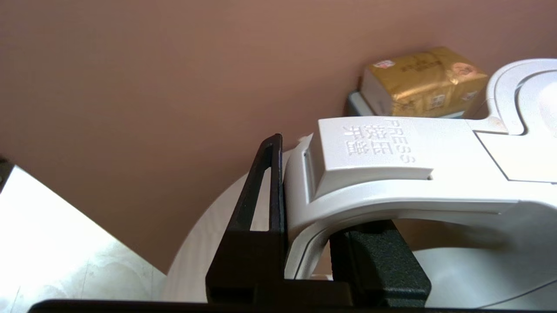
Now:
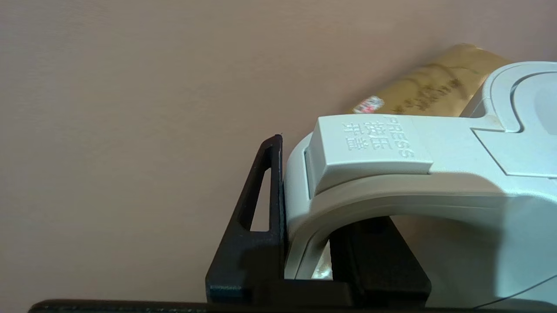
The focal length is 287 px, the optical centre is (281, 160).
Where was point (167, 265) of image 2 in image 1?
[179, 158]
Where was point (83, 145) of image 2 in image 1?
[189, 20]
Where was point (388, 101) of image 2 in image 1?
[397, 64]
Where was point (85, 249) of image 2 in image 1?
[128, 116]
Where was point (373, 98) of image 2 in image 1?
[385, 61]
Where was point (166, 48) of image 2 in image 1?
out of view
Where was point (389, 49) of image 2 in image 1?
[403, 34]
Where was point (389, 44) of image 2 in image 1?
[404, 30]
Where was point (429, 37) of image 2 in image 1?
[426, 36]
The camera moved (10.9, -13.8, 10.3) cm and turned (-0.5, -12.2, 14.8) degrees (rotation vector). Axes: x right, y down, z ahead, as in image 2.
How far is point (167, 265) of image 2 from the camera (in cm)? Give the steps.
In image 1: (179, 158)
Lens distortion: small
With the camera's turn undone = (179, 158) rotated by (0.5, 12.2, -14.8) degrees = (246, 173)
Parallax in y = 173 - 265 = -92 px
Pixels from centre = 173 - 160 = 13 px
Depth = (focal length * move down - pixels from centre * move ahead) / parallax = (287 * (-13.8) - 13 * 10.3) / (-92) = (-3960.6 - 133.9) / (-92) = -4094.5 / (-92) = 44.5 cm
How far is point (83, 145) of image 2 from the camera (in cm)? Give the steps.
In image 1: (189, 20)
Lens distortion: small
With the camera's turn undone = (189, 20) rotated by (0.5, 12.2, -14.8) degrees = (221, 44)
Parallax in x = 221 - 83 = 138 px
Pixels from centre = 221 - 281 = -60 px
Depth = (focal length * move right - pixels from centre * move ahead) / parallax = (287 * 10.9 - (-60) * 10.3) / 138 = (3128.3 - (-618)) / 138 = 3746.3 / 138 = 27.1 cm
